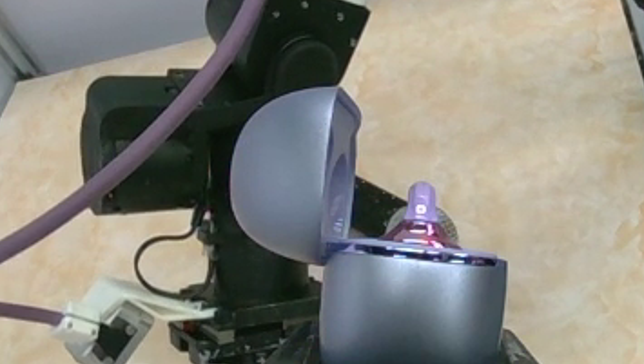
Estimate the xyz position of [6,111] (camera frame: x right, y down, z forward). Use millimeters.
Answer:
(-368, -81, 973)

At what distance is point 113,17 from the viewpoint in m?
1.010

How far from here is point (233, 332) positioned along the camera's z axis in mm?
430

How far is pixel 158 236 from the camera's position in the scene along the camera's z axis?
0.730m

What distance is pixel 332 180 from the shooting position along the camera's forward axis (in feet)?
0.402

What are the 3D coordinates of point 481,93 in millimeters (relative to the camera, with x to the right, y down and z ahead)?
(147, -81, 713)

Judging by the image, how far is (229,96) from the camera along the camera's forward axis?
0.422m

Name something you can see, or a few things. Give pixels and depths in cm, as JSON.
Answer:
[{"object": "shiny purple earbud", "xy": [421, 216], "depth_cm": 11.8}, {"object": "charging case", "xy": [414, 337], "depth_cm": 10.4}]

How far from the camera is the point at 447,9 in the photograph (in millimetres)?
816

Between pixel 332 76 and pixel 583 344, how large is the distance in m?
0.255

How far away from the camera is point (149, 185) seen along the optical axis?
0.414 metres

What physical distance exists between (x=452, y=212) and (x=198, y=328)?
0.262 m

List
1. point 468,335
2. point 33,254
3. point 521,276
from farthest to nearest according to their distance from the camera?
1. point 33,254
2. point 521,276
3. point 468,335

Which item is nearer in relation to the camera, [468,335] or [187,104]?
[468,335]

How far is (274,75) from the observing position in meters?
0.399

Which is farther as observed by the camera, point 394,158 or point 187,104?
point 394,158

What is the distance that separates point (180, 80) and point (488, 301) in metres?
0.344

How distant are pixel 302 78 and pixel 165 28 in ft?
2.145
